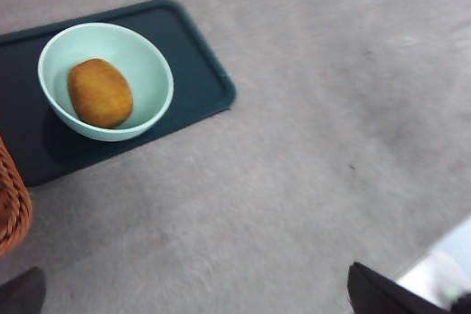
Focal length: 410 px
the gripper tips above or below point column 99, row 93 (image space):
below
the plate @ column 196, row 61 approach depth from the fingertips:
41 centimetres
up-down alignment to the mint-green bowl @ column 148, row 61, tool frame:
up 4 centimetres
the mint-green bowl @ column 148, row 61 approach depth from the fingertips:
33 centimetres
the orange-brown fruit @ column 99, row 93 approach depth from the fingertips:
28 centimetres
